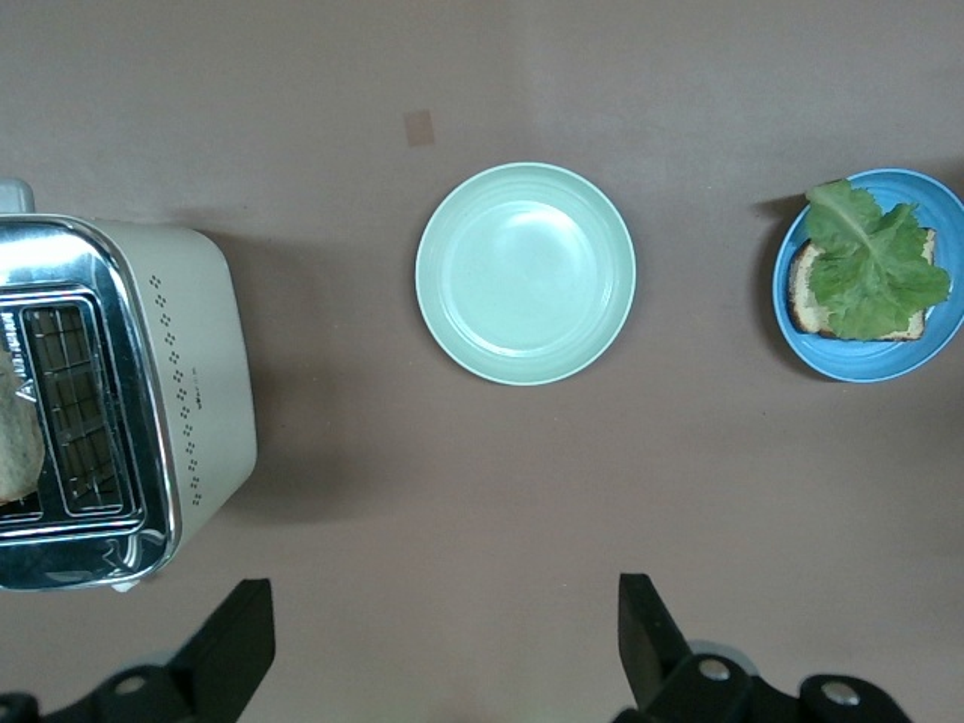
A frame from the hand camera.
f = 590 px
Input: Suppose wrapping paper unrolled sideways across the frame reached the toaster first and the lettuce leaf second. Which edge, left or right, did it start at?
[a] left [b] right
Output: [a] left
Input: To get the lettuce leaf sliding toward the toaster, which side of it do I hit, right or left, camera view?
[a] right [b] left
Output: [a] right
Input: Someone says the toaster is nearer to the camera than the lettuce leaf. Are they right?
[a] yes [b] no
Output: [a] yes
